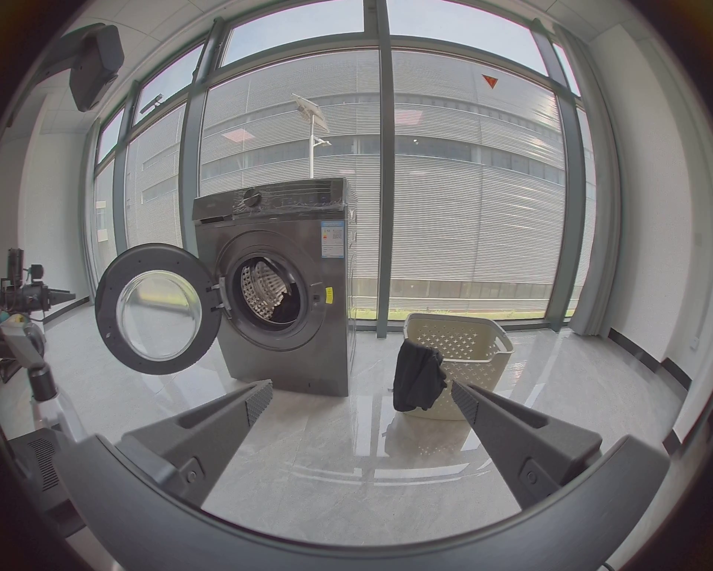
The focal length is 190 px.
### What's the depth to the surface at 318,213, in mm? Roughly is fine.
Depth: 534 mm.

### What's the depth to the surface at 352,363, in mm? Roughly is fine.
Depth: 980 mm.

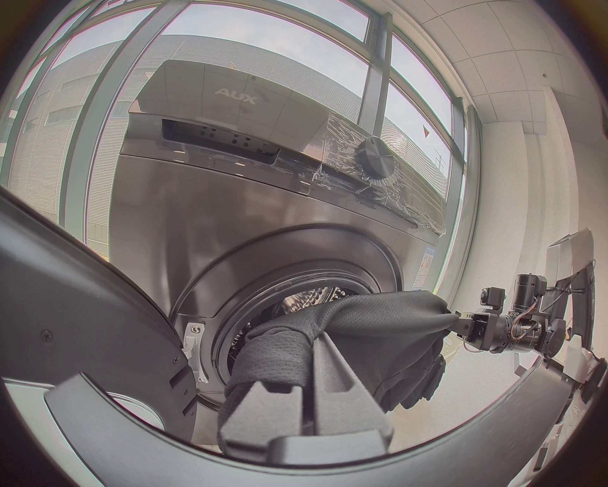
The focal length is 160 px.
### What's the depth to the surface at 376,260, in mm? Roughly is fine.
Depth: 260 mm.

### What's the depth to the surface at 206,154, in mm? Roughly is fine.
Depth: 129 mm.

